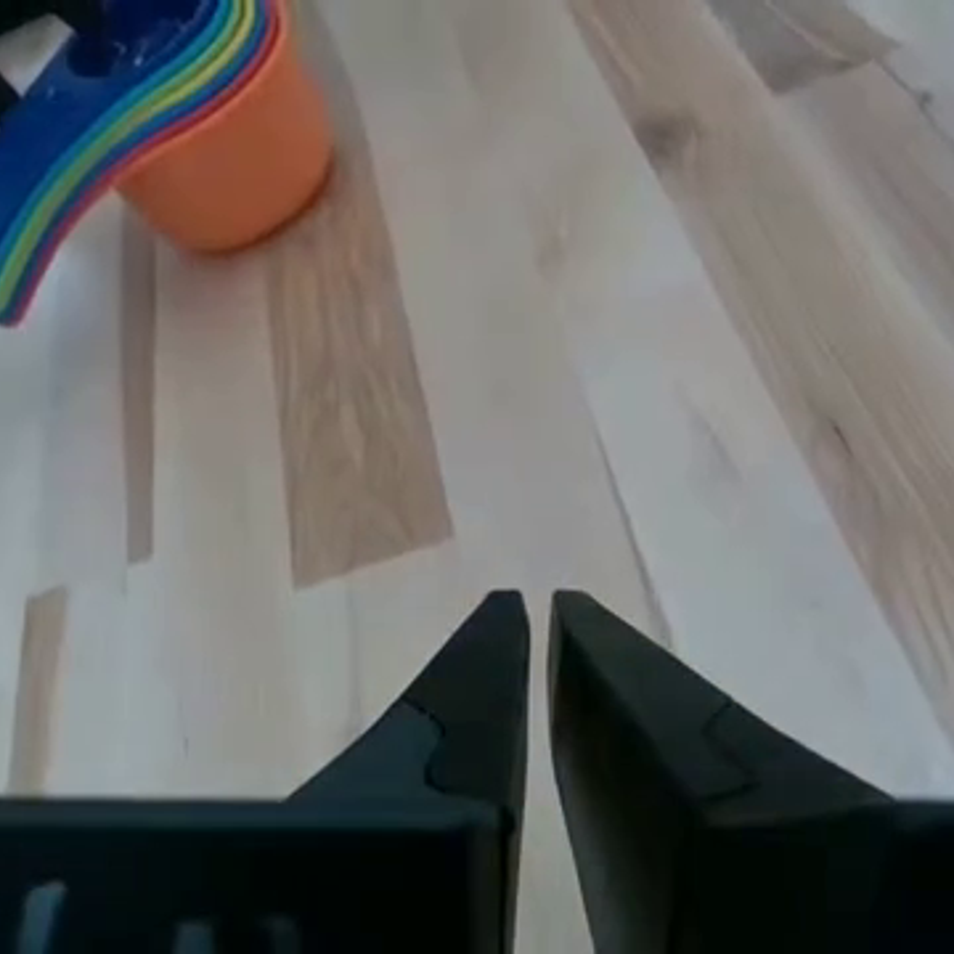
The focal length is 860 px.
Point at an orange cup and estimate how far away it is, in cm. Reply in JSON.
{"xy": [223, 184], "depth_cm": 28.1}
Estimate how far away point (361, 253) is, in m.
0.293
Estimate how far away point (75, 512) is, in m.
0.272
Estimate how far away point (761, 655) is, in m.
0.186
